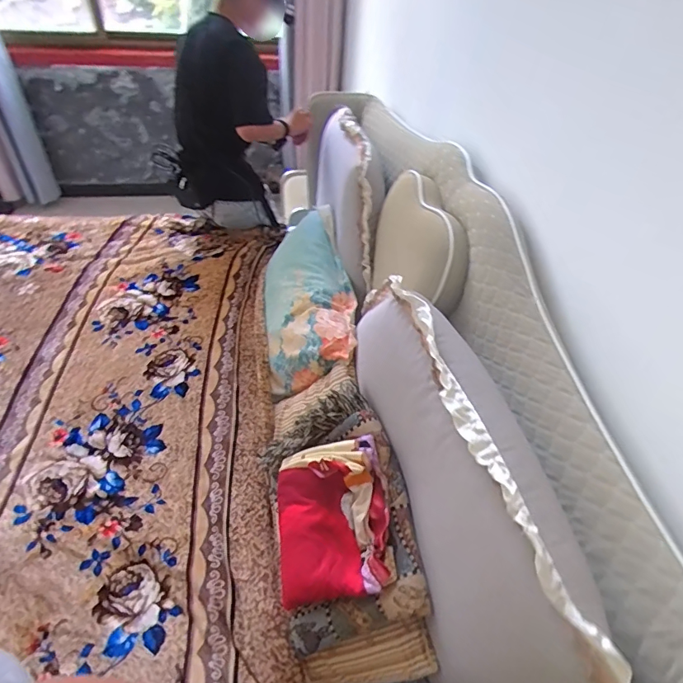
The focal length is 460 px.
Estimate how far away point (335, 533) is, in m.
0.870
